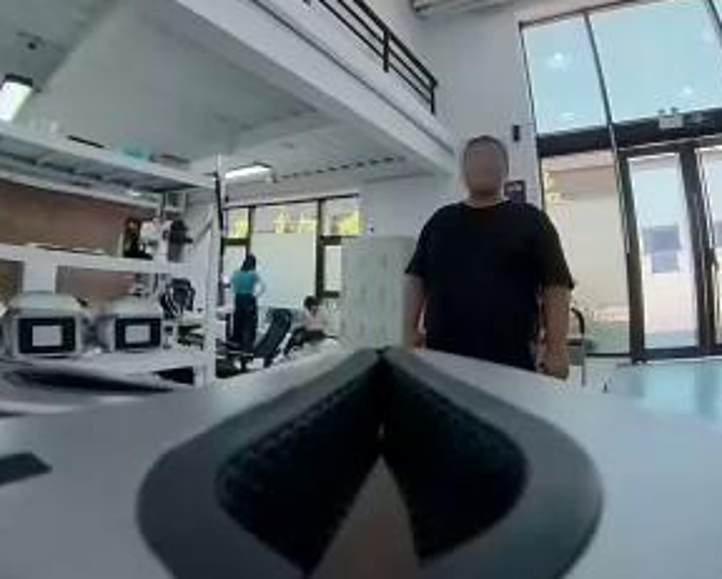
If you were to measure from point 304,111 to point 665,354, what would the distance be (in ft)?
15.378

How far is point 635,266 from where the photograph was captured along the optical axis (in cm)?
380.1

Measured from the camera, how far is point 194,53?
226.6 cm

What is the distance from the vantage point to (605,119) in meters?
3.735

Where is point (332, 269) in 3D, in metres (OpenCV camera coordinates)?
(-0.432, -0.289, 5.788)

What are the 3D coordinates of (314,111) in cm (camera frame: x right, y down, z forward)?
(-44.9, -160.0, 319.3)

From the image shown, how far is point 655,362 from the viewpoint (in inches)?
147.50

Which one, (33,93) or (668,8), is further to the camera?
(668,8)

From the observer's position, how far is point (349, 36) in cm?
305.9

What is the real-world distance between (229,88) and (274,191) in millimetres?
3126

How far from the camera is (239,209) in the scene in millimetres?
6720

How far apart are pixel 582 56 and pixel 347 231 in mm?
4140

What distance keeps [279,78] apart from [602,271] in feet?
13.109

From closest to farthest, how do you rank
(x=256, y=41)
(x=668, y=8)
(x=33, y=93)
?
(x=256, y=41), (x=33, y=93), (x=668, y=8)

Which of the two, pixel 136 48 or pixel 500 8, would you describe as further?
pixel 500 8

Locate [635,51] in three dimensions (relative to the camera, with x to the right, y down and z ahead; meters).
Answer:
(3.526, -2.749, 3.419)

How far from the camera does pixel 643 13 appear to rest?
10.726ft

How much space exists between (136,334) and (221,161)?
0.981 meters

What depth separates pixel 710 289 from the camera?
338.1cm

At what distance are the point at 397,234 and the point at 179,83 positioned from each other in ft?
10.454

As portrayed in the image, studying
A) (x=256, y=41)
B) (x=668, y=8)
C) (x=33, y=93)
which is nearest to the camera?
(x=256, y=41)

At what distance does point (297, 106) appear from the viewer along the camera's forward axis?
125.50 inches

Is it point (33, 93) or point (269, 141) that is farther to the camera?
point (269, 141)
